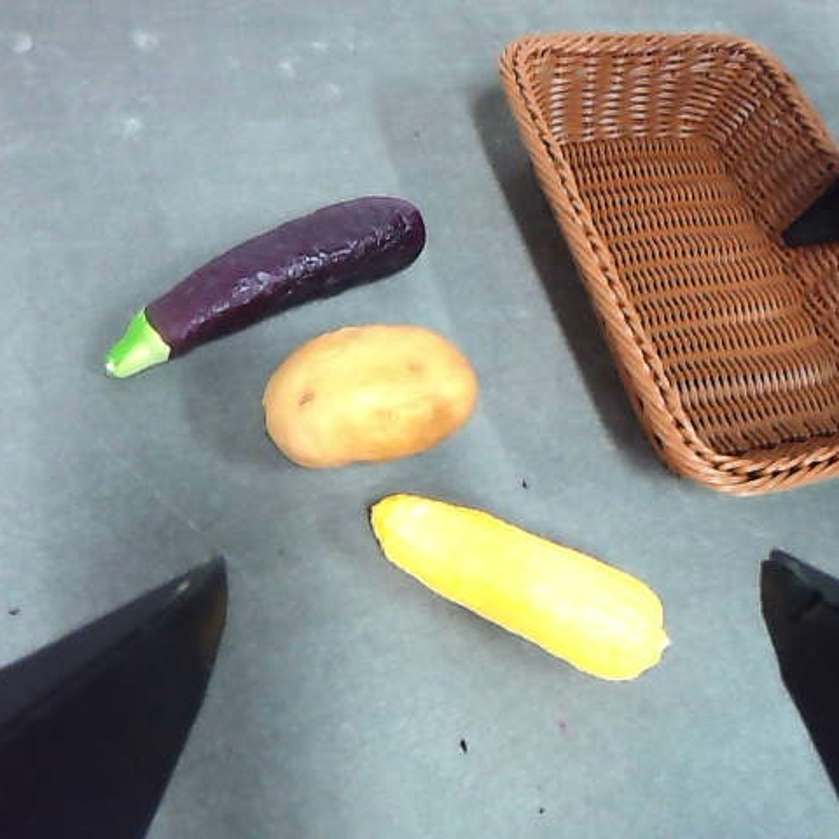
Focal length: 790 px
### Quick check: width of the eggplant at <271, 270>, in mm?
37 millimetres

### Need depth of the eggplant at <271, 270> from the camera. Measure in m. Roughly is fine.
0.38 metres

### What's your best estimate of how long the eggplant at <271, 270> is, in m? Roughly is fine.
0.16 metres

